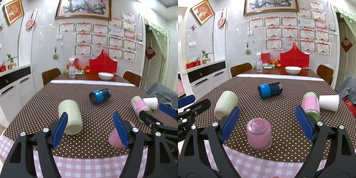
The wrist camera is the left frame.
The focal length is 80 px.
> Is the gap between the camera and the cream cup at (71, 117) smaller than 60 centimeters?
Yes.
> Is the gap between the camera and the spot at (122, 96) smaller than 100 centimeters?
Yes.
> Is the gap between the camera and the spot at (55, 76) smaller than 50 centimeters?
No.
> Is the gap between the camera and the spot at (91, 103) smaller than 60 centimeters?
Yes.
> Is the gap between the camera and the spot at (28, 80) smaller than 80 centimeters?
No.
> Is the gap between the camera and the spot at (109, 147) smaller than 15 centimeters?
No.
